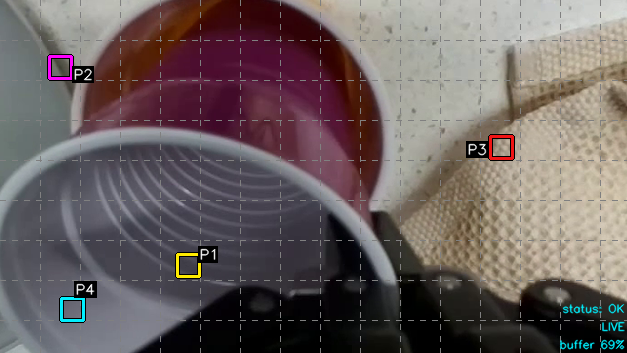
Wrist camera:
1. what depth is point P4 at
15.7 centimeters
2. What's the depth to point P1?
18.8 centimeters
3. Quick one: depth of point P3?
28.0 centimeters
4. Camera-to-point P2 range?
29.8 centimeters
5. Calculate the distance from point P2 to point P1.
15.6 centimeters
